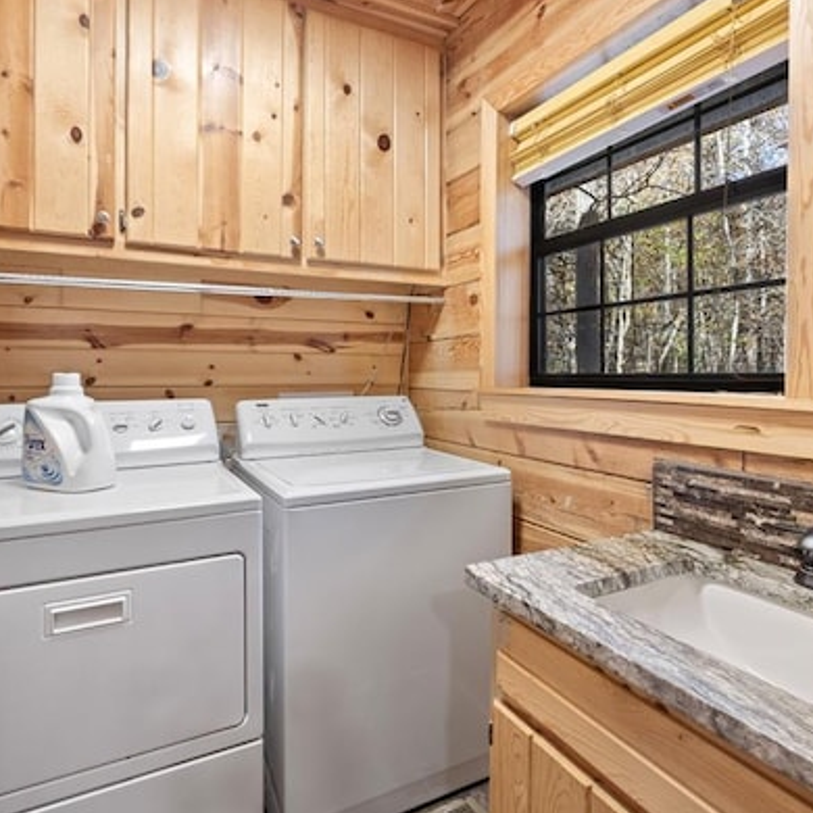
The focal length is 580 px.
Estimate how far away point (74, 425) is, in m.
1.477
